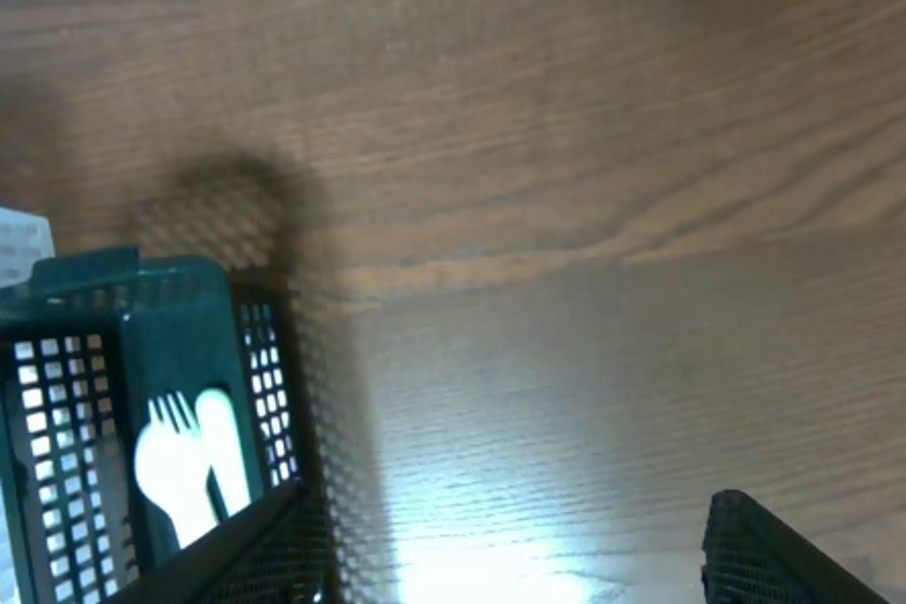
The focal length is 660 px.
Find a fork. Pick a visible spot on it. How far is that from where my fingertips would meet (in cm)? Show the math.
Where the fingertips would meet: at (508, 538), depth ≈ 9.5 cm
Fork: at (170, 443), depth ≈ 38.4 cm
Forward = object depth - fingertip depth = 38.4 - 9.5 = 28.9 cm
Right of the fingertips ≈ -19.8 cm
Down from the fingertips ≈ 5.2 cm
Straight-line distance = √(forward² + right² + down²) = √(28.9² + (-19.8)² + 5.2²) = 35.4 cm
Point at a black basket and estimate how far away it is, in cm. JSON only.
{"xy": [123, 329], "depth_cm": 39.0}
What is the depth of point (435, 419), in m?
0.38
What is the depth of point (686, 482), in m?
0.37
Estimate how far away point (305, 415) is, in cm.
38.9
